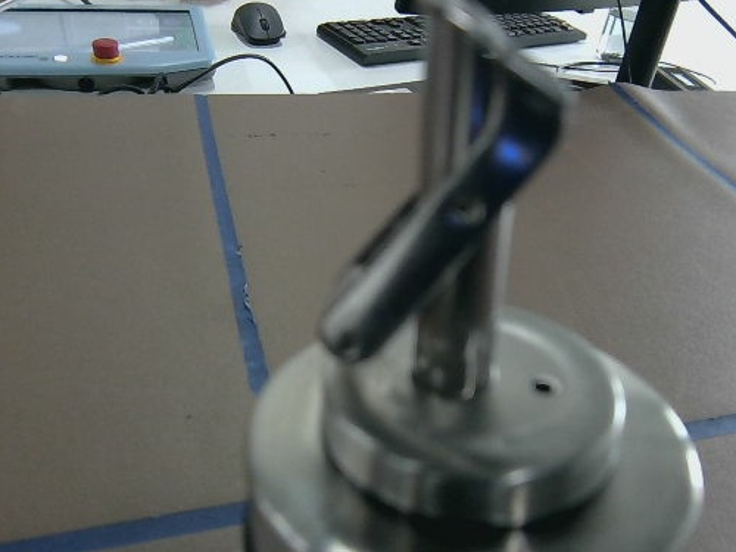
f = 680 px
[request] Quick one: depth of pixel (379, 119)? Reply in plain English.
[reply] 57.0 centimetres, roughly.
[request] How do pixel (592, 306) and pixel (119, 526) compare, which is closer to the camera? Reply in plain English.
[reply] The nearer one is pixel (119, 526).
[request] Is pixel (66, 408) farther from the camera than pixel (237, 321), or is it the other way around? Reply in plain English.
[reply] Pixel (237, 321) is deeper.
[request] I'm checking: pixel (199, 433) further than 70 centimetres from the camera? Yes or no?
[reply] no
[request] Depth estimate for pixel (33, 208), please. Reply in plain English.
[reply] 41.0 centimetres.
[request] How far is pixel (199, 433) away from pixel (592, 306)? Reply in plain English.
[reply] Around 23.4 centimetres, point to point.
